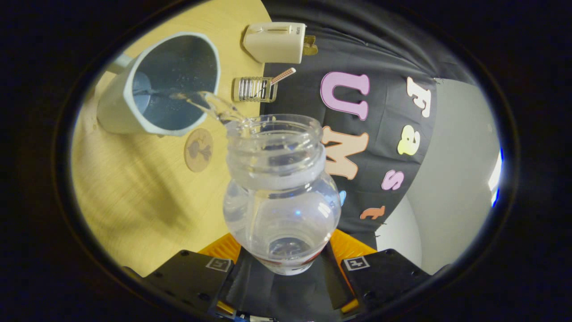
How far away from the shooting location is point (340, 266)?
7.0 centimetres

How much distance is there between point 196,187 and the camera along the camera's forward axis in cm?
24.1

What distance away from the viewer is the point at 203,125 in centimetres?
22.3

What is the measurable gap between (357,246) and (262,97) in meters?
0.38

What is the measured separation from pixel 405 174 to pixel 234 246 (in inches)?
51.53

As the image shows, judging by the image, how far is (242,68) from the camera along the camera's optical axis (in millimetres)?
312

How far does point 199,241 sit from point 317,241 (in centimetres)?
31.0

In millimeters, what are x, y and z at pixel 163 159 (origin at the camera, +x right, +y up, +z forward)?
(-169, 11, 143)

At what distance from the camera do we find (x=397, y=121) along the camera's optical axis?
0.76 metres

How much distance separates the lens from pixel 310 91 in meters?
0.73

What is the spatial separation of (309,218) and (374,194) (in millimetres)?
1166

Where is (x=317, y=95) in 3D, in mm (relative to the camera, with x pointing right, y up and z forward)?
(158, 464, 739)

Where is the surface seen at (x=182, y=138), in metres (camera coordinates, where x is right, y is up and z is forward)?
(-0.163, 0.049, 0.176)

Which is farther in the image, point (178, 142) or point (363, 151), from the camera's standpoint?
point (363, 151)

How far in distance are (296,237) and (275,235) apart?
0.038 ft

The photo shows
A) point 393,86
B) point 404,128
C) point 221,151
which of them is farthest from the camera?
point 404,128

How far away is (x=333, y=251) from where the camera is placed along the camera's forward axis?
8.9 cm

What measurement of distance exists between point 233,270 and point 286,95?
860 mm

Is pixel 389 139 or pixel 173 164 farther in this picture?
pixel 389 139

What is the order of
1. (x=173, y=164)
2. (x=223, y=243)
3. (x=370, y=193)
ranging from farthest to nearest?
(x=370, y=193) → (x=173, y=164) → (x=223, y=243)

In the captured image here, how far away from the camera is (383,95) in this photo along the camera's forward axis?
70.1 centimetres

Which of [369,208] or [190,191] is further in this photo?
[369,208]

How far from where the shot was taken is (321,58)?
2.044ft
